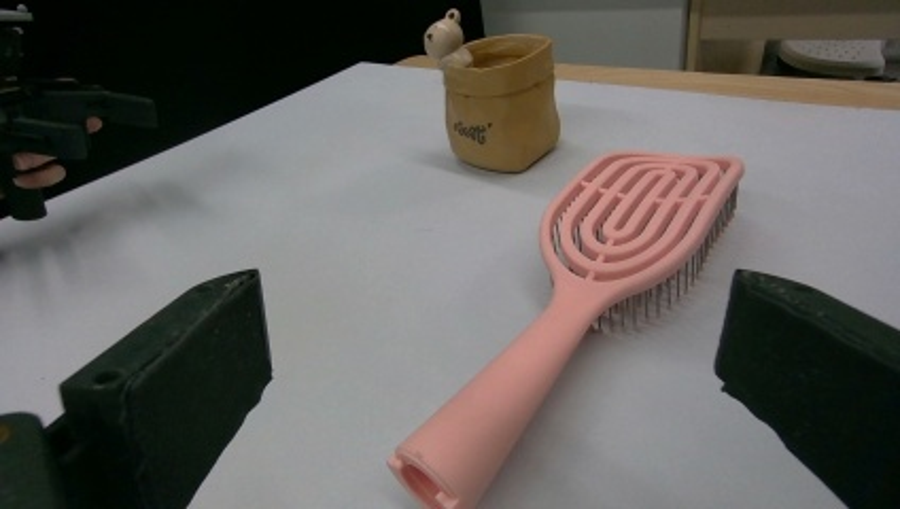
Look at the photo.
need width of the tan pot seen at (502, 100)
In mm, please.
75 mm.
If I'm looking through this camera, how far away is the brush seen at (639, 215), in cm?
20.9 cm.
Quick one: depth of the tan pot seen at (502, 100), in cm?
29.8 cm.
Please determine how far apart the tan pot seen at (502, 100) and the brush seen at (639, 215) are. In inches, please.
5.2 in.
